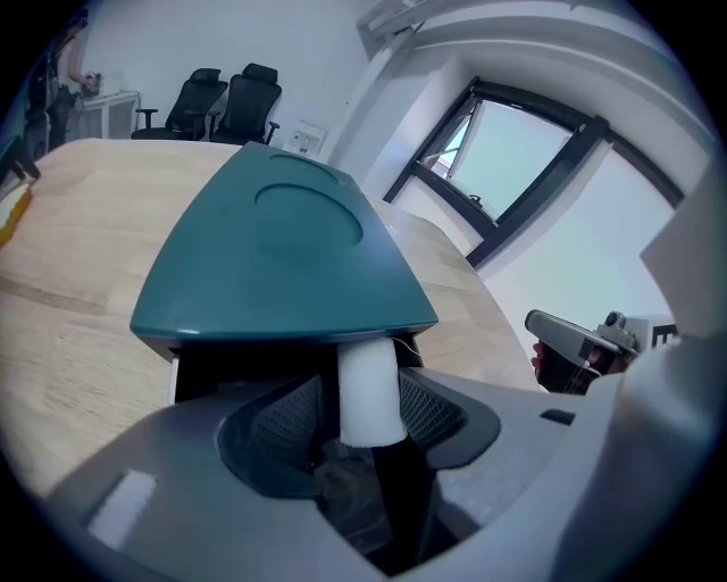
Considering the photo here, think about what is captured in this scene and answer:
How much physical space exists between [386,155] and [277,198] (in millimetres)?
1397

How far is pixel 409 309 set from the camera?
10.7cm

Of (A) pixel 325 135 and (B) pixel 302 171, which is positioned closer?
(B) pixel 302 171

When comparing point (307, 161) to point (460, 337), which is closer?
point (307, 161)

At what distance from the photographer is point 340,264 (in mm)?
103

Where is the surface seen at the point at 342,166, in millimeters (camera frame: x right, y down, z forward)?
(-233, -1352, 1649)

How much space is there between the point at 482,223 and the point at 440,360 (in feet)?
3.041

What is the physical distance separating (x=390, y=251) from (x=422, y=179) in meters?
1.357

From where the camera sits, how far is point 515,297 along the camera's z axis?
72.6cm

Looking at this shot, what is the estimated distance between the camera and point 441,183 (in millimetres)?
1000

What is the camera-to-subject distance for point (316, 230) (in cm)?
10.1

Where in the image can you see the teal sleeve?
(284, 250)

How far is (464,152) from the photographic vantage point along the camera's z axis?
108.0 cm

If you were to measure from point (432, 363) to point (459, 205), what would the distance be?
3.481 feet

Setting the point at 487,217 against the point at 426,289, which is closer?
the point at 426,289

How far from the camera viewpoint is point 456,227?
97.8cm

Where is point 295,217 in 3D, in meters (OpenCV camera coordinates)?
(-0.042, -0.045, 0.099)

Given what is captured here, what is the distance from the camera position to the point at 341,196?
0.155 meters
